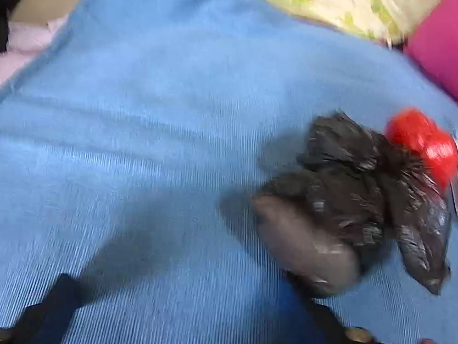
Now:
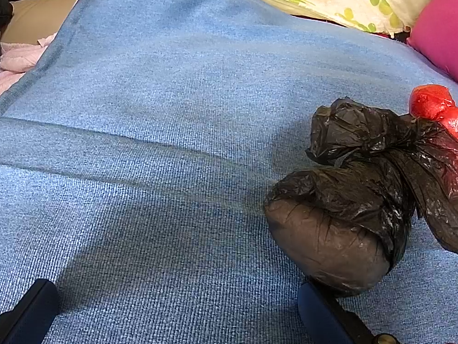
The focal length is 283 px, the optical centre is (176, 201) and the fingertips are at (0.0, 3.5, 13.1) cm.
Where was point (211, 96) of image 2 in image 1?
[217, 90]
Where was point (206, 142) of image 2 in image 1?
[213, 132]
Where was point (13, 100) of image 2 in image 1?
[27, 79]
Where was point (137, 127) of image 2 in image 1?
[151, 112]
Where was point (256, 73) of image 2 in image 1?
[258, 71]
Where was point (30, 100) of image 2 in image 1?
[44, 79]
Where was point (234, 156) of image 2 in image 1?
[237, 147]
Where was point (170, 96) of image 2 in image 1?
[179, 86]
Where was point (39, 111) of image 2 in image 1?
[55, 91]
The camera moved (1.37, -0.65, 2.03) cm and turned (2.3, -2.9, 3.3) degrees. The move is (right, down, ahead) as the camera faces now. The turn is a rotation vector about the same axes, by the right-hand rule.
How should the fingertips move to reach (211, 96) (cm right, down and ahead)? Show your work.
Same point in image 1: (217, 90)
Lens distortion: small
With the camera's turn undone = (217, 90) rotated by (-2.3, 2.9, -3.3) degrees = (225, 100)
Disparity in x = 225 - 211 = 14 px
Pixels from centre = 225 - 176 = 49 px
Depth = (focal length * move right - pixels from centre * move ahead) / disparity = (283 * 1.37 - 49 * 2.03) / 14 = (387.71 - 99.47) / 14 = 288.24 / 14 = 20.6 cm
Right of the camera: about 2.7 cm
Down from the camera: about -8.0 cm
From the fingertips = (right, down, depth) - fingertips = (2.7, -8.0, 20.6) - (0.0, 3.5, 13.1) = (2.7, -11.5, 7.5) cm
Would closing now pinch that exact spot? no
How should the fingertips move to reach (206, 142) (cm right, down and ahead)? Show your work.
Same point in image 1: (213, 132)
Lens distortion: small
With the camera's turn undone = (213, 132) rotated by (-2.3, 2.9, -3.3) degrees = (224, 141)
Disparity in x = 224 - 206 = 18 px
Pixels from centre = 224 - 176 = 48 px
Depth = (focal length * move right - pixels from centre * move ahead) / disparity = (283 * 1.37 - 48 * 2.03) / 18 = (387.71 - 97.44) / 18 = 290.27 / 18 = 16.1 cm
Right of the camera = (x - centre x) * depth / focal length = (206 - 176) * 16.1 / 283 = 1.7 cm
Down from the camera = (y - centre y) * depth / focal length = (142 - 201) * 16.1 / 283 = -3.4 cm
From the fingertips = (right, down, depth) - fingertips = (1.7, -3.4, 16.1) - (0.0, 3.5, 13.1) = (1.7, -6.9, 3.0) cm
Would closing now pinch that exact spot? no
